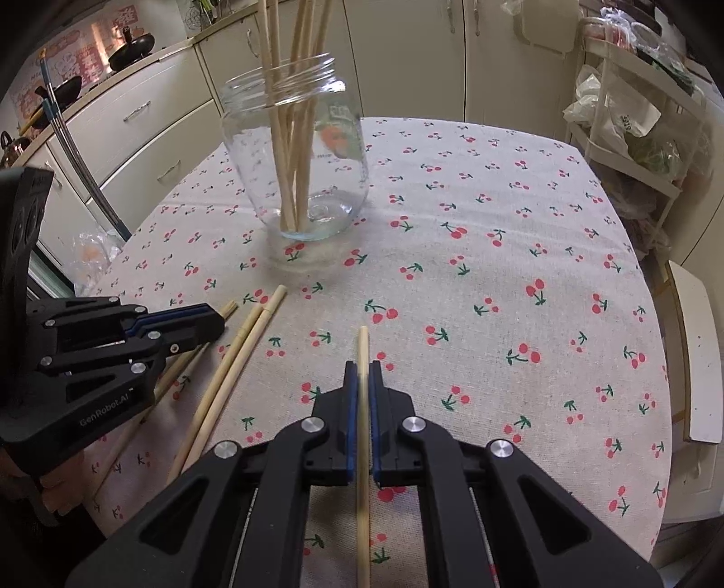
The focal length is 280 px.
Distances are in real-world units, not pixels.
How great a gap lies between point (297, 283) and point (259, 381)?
2.59 inches

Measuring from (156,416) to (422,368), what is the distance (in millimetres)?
163

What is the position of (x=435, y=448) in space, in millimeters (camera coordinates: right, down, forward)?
(20, 40, 68)

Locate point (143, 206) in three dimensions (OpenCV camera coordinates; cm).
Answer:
(-92.7, -40.4, 83.9)

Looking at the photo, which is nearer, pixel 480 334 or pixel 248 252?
pixel 480 334

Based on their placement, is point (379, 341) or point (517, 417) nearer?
point (517, 417)

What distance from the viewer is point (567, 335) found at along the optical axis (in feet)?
0.41

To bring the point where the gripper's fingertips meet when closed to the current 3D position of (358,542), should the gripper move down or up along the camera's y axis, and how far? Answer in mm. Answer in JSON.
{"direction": "down", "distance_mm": 64}

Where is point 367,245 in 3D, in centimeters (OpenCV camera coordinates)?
(0.2, -3.7, 17.9)

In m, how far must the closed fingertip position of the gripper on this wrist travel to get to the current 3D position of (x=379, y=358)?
0.01

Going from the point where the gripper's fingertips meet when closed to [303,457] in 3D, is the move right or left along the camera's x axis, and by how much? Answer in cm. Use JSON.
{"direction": "left", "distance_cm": 1.8}

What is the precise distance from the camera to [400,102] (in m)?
0.79

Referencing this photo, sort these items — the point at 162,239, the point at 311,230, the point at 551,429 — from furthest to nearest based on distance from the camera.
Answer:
the point at 162,239 > the point at 311,230 > the point at 551,429

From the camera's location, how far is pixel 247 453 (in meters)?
0.07

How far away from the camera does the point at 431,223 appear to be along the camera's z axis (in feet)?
0.60

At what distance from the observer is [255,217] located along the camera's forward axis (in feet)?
0.71

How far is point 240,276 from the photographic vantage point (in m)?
0.18

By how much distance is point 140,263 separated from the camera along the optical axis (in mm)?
213

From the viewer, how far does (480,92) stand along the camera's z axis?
0.63 m

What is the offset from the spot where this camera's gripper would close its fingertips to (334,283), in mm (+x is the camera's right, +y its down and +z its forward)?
(-19, -48, 38)

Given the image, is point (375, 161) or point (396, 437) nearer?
point (396, 437)

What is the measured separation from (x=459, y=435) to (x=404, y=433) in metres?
0.05

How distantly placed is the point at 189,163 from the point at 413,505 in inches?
56.20

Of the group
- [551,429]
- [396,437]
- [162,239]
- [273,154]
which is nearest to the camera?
[396,437]

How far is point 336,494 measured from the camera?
0.10 m

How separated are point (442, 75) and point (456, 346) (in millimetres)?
921

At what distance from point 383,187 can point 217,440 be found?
0.699ft
